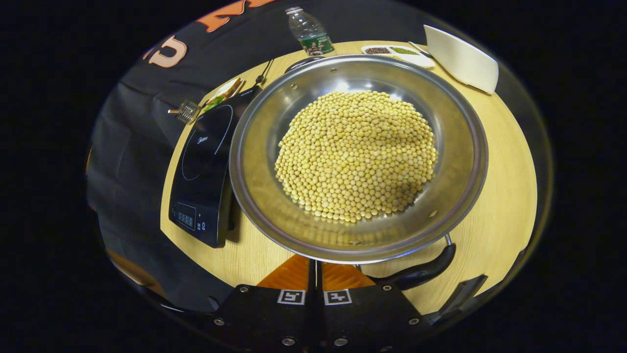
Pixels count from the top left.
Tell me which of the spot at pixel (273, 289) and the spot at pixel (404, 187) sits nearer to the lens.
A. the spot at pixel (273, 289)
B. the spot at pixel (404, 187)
A.

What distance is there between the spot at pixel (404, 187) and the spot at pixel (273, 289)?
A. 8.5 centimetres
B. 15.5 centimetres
B.

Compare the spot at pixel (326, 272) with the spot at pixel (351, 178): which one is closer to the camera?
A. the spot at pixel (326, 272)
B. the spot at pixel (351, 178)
A.

